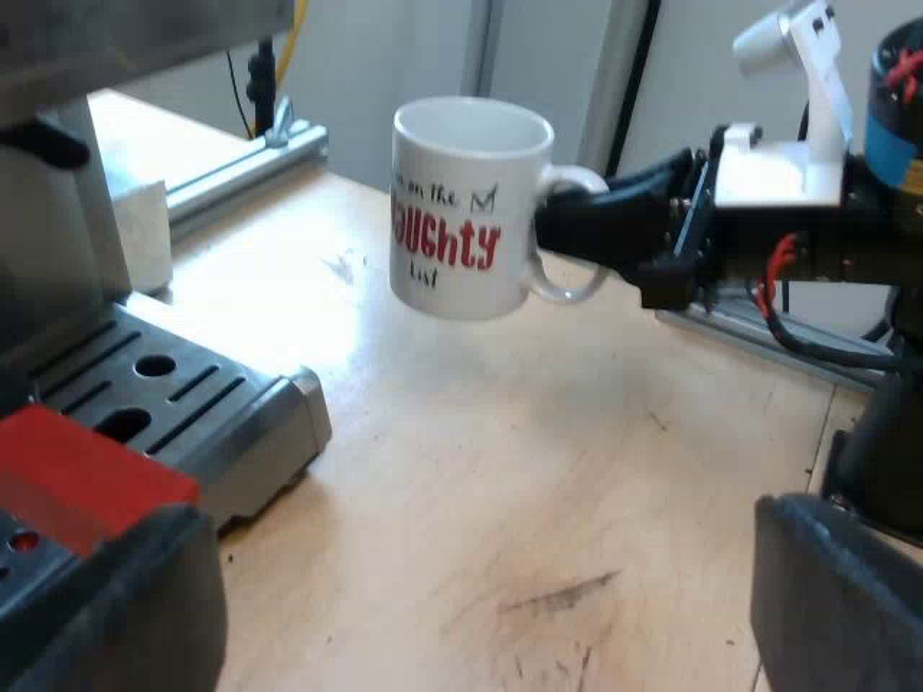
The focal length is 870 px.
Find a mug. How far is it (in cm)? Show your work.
Location: (462, 216)
Edge pixels: (497, 101), (497, 317)
Size in pixels = 317 - 101 = 216 px
Actual size: about 11.6 cm
Depth = focal length * actual size / size in pixels = 870 * 11.6 / 216 = 46.7 cm
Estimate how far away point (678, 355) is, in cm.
61.3
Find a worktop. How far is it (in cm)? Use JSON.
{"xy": [577, 476], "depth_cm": 49.7}
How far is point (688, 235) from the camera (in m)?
0.376
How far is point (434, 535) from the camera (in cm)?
44.6
